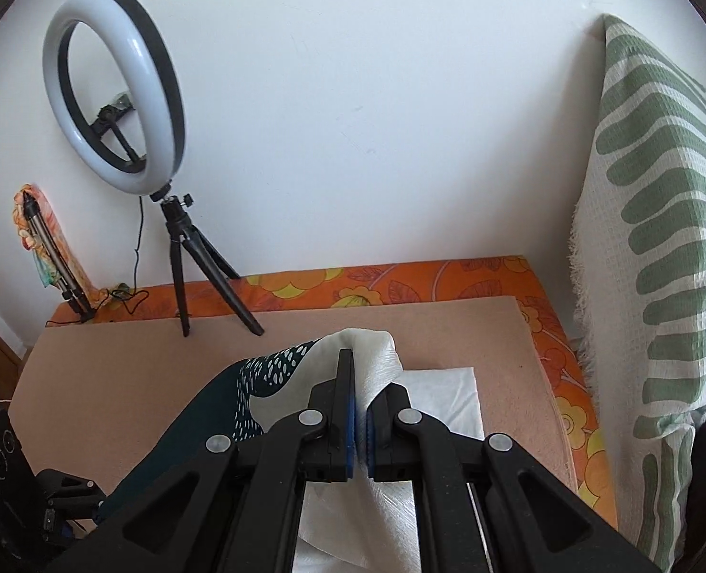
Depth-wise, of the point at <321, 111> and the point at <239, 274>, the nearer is the point at <321, 111>.
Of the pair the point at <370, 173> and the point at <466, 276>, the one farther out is the point at <466, 276>.
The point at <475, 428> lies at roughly 226 millimetres from the camera.
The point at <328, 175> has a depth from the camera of 349 millimetres.
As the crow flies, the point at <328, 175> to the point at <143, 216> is 311 millimetres.
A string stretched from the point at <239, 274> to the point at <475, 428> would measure 415 millimetres.
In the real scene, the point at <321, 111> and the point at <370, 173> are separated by 99 millimetres, point to point.
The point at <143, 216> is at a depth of 380 millimetres.
